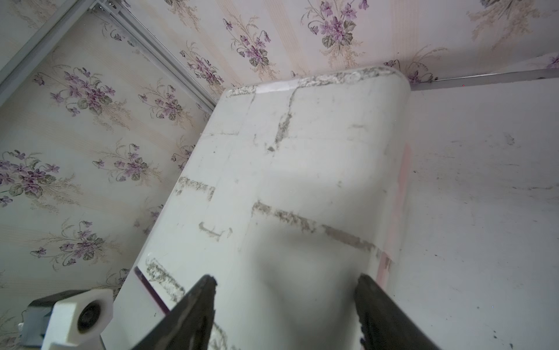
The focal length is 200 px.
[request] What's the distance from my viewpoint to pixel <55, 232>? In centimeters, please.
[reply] 49.3cm
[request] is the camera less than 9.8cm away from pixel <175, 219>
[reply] no
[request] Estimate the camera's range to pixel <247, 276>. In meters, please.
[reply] 0.115m
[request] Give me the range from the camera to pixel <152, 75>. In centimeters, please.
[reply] 60.9cm
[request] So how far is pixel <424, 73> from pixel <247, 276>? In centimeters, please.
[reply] 45.1cm
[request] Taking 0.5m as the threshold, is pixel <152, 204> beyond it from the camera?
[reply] yes
